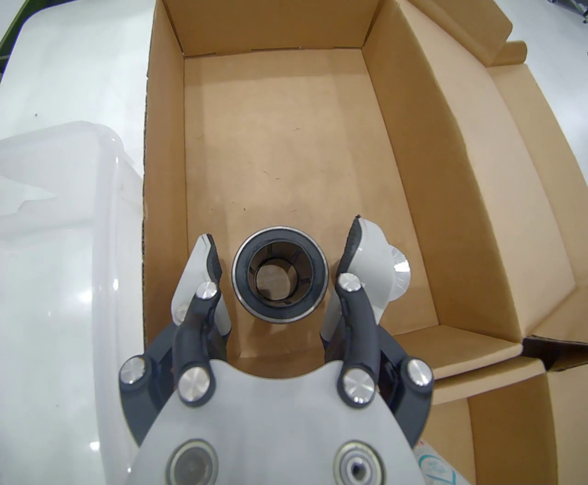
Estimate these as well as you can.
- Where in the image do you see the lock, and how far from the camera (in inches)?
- I don't see any lock in this image.
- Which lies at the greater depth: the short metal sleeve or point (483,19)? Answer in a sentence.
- Of the short metal sleeve and point (483,19), the more remote from the camera is point (483,19).
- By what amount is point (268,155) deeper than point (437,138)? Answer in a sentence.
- With point (437,138) set to zero depth, point (268,155) sits at 1.7 inches.
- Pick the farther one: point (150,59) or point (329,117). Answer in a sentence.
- Given point (150,59) and point (329,117), the farther one from the lens is point (329,117).
